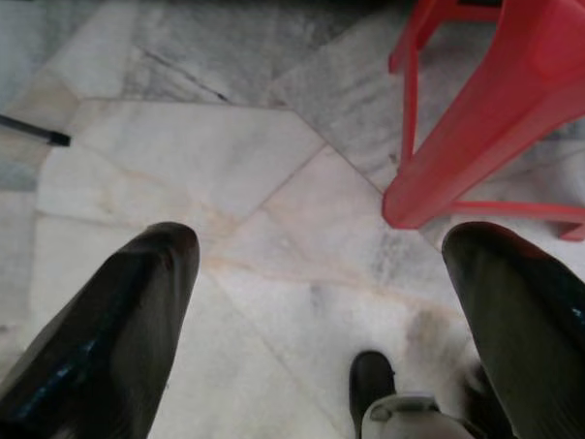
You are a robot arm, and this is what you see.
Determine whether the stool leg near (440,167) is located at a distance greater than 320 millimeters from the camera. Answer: yes
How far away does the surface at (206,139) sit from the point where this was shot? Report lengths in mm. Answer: 716 millimeters
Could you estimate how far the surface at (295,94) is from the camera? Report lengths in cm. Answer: 71.7 centimeters
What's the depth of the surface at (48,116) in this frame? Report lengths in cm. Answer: 76.3 centimeters
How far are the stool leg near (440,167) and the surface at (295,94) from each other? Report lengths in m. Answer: 0.356 meters
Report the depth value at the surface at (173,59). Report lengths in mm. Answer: 755 millimeters
